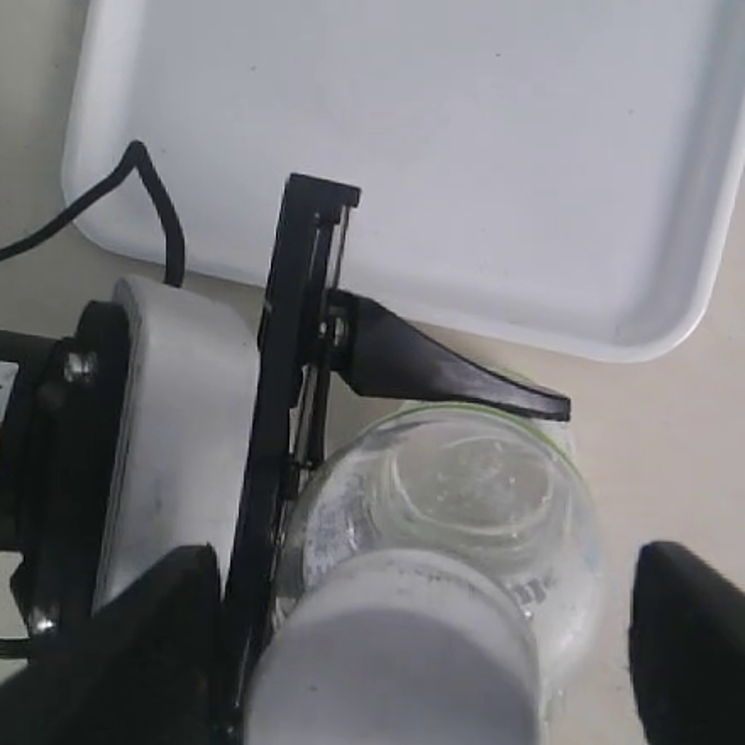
Operator: relative to the white tray at (x=542, y=151), is the white bottle cap at (x=395, y=695) left or right in the picture?
Robot: left
Operator: Can you tell me whether the gripper should move up or down in the image to get closer to the white tray at (x=542, y=151)?
Robot: up
Operator: For moving the white tray at (x=542, y=151) to the white bottle cap at (x=395, y=695), state the direction in the image: up or down.
Robot: down
Operator: Judging by depth from the camera, is the white bottle cap at (x=395, y=695) farther or closer than the white tray at (x=542, y=151)?
Robot: closer
